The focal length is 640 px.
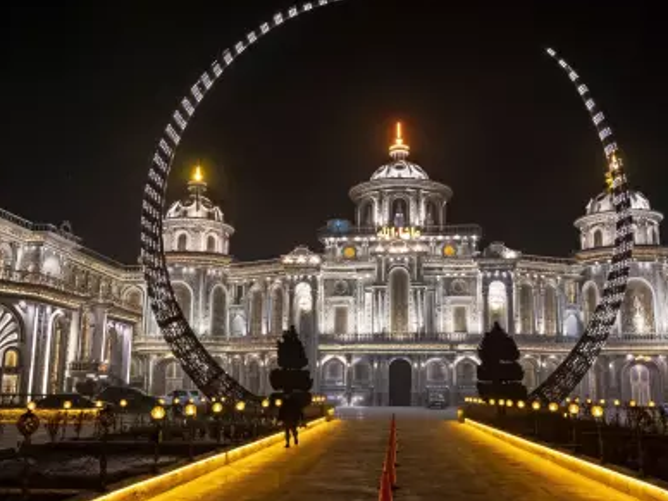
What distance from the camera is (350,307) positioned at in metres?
71.5

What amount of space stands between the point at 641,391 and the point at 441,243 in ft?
86.6

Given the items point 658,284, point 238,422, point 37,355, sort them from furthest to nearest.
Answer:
point 658,284, point 37,355, point 238,422

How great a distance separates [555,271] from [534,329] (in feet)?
24.0

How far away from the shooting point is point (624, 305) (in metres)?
68.2

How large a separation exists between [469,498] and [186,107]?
31.5 meters

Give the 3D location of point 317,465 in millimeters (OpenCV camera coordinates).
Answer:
(-410, 5546, 16605)

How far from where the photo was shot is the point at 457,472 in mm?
15040

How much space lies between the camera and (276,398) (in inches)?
1236

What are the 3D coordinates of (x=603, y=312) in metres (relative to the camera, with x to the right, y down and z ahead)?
(16.60, 3.82, 39.01)

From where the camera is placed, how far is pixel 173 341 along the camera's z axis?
1307 inches

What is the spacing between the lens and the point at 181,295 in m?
75.5

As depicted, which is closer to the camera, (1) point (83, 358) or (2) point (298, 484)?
(2) point (298, 484)

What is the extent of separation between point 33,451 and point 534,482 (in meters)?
15.7

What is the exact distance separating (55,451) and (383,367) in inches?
1889

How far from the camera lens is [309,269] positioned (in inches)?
2851

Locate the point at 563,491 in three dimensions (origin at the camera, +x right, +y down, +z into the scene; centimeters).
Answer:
(446, 467, 1229)

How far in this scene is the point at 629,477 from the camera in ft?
38.7

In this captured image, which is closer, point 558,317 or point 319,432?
point 319,432

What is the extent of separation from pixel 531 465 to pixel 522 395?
19699 mm

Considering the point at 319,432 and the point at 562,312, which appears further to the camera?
the point at 562,312

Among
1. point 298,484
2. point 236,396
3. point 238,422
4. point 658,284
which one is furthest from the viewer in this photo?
point 658,284

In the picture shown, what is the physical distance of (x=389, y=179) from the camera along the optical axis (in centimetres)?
7877
